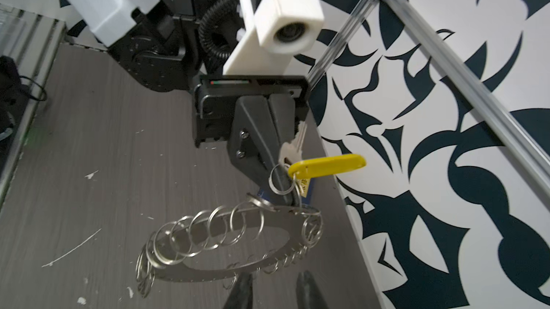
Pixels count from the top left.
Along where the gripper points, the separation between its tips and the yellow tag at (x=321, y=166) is 0.07 m.
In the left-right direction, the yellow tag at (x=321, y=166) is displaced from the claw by 0.03 m to the right.
